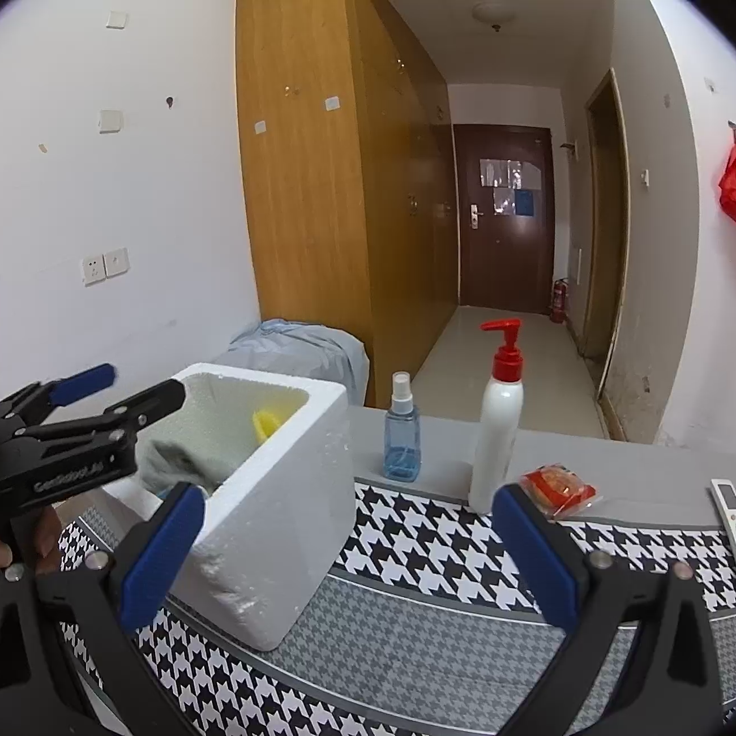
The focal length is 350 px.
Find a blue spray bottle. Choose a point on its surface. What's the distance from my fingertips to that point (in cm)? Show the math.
Where the fingertips would meet: pixel (350, 481), depth ≈ 12.9 cm
Blue spray bottle: pixel (402, 420), depth ≈ 36.0 cm
Ahead = object depth - fingertip depth = 36.0 - 12.9 = 23.1 cm
Right of the fingertips ≈ 5.6 cm
Down from the fingertips ≈ 0.0 cm
Total distance = √(ahead² + right² + down²) = √(23.1² + 5.6² + 0.0²) = 23.8 cm
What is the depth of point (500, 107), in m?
2.41
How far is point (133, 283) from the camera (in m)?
1.01
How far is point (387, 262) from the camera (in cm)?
151.9
